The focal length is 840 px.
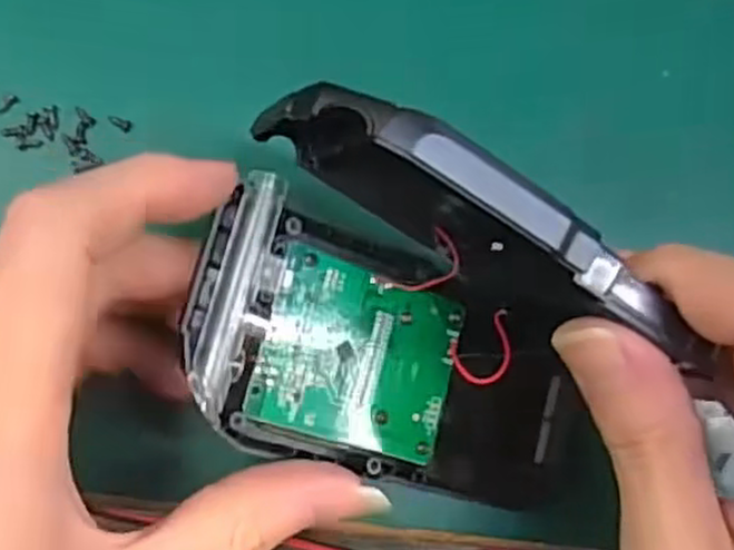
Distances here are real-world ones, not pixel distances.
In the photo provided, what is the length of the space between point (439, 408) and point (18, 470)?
0.113 metres

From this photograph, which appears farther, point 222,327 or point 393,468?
point 393,468

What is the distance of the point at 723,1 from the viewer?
277mm

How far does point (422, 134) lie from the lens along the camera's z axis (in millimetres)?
166

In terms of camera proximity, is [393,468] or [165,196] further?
[393,468]

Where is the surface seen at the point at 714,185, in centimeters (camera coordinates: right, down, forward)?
(11.0, -2.9, 27.6)

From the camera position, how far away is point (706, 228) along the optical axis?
27.5cm

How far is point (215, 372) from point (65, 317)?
0.046m

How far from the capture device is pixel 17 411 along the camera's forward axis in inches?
5.62

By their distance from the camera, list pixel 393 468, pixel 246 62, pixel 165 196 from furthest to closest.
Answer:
pixel 246 62 > pixel 393 468 > pixel 165 196

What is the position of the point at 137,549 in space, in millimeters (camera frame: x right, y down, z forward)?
(-47, 56, 171)

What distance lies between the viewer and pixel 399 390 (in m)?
0.218

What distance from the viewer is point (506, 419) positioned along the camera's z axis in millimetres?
246

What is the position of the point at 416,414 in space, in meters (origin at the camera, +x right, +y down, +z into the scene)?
(0.012, 0.036, 0.220)

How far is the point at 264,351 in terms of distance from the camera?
0.199m

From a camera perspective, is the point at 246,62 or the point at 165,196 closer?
the point at 165,196

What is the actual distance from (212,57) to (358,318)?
0.105 meters

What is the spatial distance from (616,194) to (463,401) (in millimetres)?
86

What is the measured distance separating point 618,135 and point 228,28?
0.421ft

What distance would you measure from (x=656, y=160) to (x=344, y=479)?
0.150 m

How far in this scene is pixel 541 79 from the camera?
0.901 ft

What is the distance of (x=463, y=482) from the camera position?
0.239 m

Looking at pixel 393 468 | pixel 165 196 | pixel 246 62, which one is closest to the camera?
pixel 165 196
